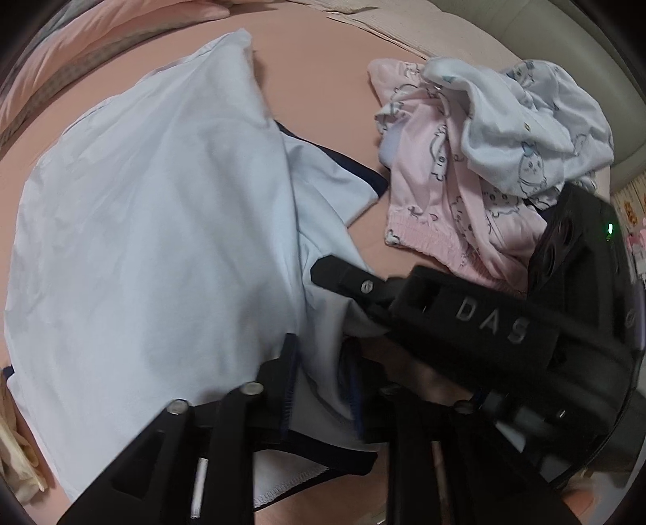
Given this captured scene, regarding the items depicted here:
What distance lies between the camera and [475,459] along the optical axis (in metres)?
0.046

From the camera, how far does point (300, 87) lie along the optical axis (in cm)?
21.8

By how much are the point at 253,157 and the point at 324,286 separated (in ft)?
0.314

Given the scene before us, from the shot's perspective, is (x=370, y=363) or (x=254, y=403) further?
(x=370, y=363)

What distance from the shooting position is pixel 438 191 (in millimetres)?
147

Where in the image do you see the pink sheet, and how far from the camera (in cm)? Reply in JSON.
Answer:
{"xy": [323, 72], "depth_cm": 23.3}

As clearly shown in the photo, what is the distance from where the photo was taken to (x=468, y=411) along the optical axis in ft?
0.212

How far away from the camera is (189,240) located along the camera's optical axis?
0.374 ft

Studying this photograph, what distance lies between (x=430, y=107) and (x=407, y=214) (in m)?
0.076

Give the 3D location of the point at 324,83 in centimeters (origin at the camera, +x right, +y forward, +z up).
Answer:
(0.4, 22.5, 22.2)

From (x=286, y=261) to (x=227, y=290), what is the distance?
0.108 ft

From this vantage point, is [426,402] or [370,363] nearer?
[426,402]

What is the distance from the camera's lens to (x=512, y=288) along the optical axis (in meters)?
0.141

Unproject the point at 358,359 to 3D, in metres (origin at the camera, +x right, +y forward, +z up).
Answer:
(0.016, 0.103, -0.037)

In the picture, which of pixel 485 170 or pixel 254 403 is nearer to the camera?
pixel 254 403

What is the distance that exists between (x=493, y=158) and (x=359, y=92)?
0.660 ft

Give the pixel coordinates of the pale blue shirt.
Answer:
(161, 225)

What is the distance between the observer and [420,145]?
0.132m

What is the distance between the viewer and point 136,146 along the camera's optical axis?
6.20 inches
